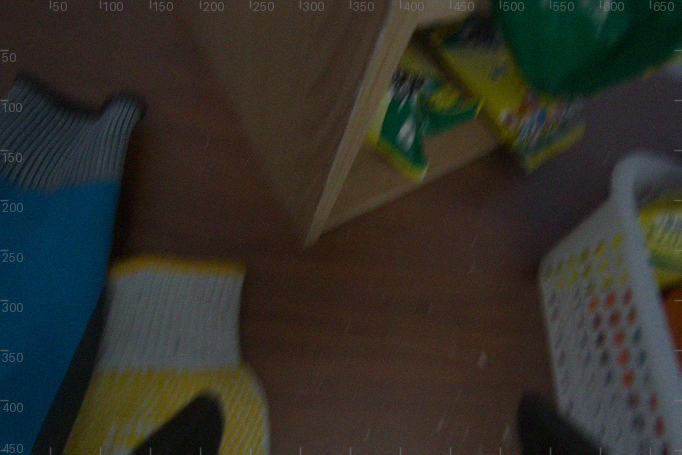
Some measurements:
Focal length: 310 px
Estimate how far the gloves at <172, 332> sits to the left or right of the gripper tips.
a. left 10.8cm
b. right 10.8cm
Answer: a.
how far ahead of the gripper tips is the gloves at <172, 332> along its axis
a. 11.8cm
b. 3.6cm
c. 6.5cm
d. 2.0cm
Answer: c.
